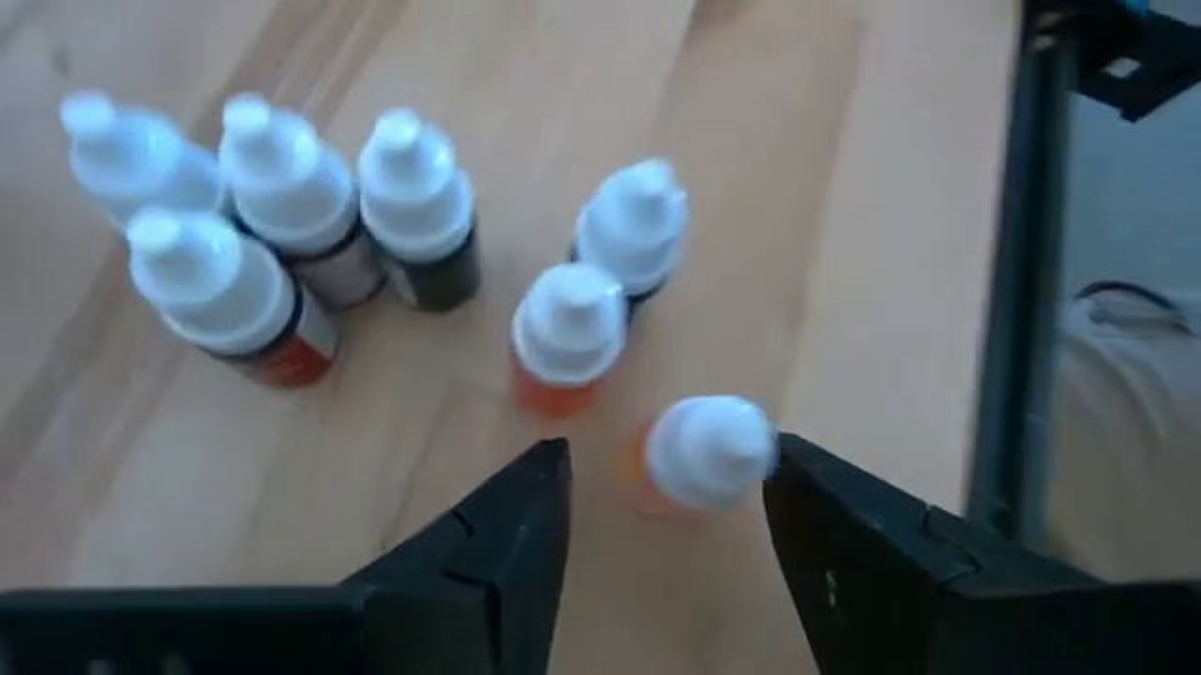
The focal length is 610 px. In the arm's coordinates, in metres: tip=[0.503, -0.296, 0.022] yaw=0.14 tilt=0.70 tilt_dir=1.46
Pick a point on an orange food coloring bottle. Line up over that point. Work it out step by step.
Orange food coloring bottle: pixel (704, 456)
Going straight down, the gripper lands at: (661, 451)
Gap right in the image ≈ 0.002 m
Gap up in the image ≈ -0.003 m
Image right, in the arm's axes = (cos(yaw), sin(yaw)) = (cos(0.14), sin(0.14)) = (0.990, 0.140)
Image up, in the arm's axes = (-sin(yaw), cos(yaw)) = (-0.140, 0.990)
Move = gap right · image right + gap up · image up = 0.002 · (0.990, 0.140) + (-0.003) · (-0.140, 0.990) = (0.002, -0.003) m
Target = tip + move = (0.503, -0.296) + (0.002, -0.003) = (0.505, -0.299) m
Distance to move = √(0.002² + (-0.003)²) = 0.004 m
Lined up before the move (within 0.02 m)? 0.004 < 0.02, so yes
